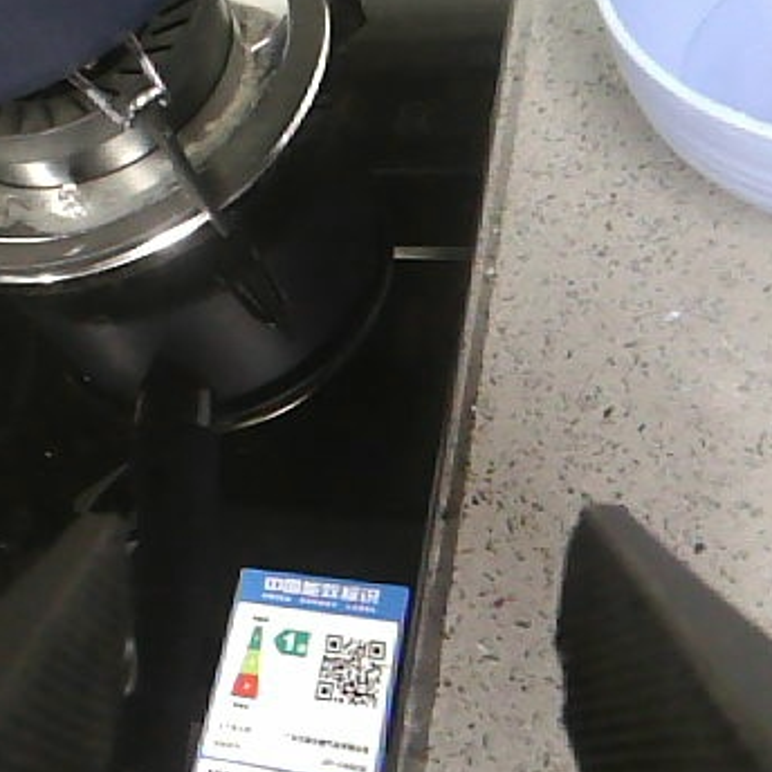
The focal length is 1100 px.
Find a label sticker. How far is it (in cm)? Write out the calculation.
Location: (297, 717)
Edges: (210, 706), (385, 734)
Size in pixels = sqrt((385 - 210)^2 + (734 - 706)^2) = 177 px
True size ≈ 4.5 cm
Depth = focal length * true size / size in pixels = 1100 * 4.5 / 177 = 28.0 cm
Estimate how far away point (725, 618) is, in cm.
9.0
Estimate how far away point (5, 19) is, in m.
0.291
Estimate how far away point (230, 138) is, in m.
0.362
